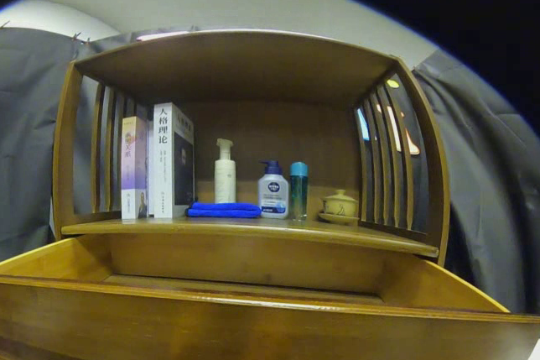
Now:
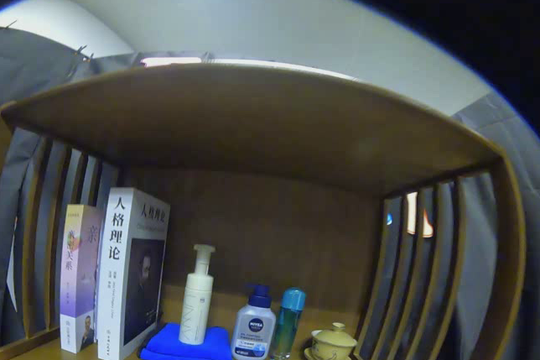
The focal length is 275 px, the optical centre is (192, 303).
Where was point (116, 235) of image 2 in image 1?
[162, 129]
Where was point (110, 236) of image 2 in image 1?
[158, 131]
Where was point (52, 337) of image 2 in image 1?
[113, 215]
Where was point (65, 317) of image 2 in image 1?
[127, 191]
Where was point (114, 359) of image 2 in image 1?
[168, 214]
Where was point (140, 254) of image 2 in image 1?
[179, 145]
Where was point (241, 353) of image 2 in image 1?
[266, 210]
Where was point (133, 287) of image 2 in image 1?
[177, 166]
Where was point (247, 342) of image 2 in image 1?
[270, 201]
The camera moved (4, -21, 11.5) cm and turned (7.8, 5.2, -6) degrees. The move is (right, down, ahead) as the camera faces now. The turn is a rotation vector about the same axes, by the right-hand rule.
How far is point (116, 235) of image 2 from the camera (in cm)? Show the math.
In image 1: (162, 129)
Lens distortion: too large to triangulate
Depth ≈ 33.2 cm
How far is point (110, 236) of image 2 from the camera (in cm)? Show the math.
In image 1: (158, 131)
Lens distortion: too large to triangulate
Depth ≈ 33.4 cm
